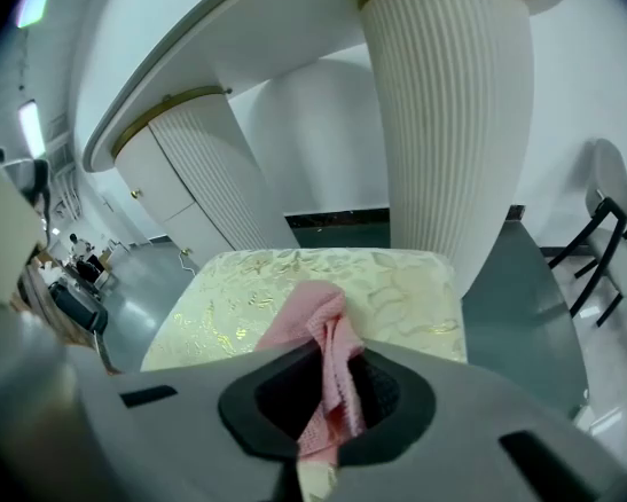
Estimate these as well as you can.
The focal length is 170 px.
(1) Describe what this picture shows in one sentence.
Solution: A gripper holds a pink cloth over a cream, floral-patterned surface, with a white curved piece of furniture with ribbed supports behind it.
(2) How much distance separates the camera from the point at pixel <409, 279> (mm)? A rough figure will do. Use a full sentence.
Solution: The point at pixel <409, 279> sits 132 millimetres from the camera.
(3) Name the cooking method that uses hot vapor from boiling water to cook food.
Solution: Steaming
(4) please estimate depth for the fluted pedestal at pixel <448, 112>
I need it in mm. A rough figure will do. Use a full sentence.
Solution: The z-distance from the camera to the fluted pedestal at pixel <448, 112> is 146 millimetres.
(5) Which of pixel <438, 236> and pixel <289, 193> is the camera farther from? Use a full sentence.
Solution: In this photo, of pixel <438, 236> and pixel <289, 193>, the more distant one is pixel <289, 193>.
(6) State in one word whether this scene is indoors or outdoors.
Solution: Indoors
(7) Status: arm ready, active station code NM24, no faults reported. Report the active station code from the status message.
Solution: NM24
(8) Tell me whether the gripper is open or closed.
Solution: Closed on something
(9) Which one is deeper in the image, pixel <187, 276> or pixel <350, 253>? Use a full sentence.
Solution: For pixel <350, 253> versus pixel <187, 276>, the deeper object is pixel <187, 276>.
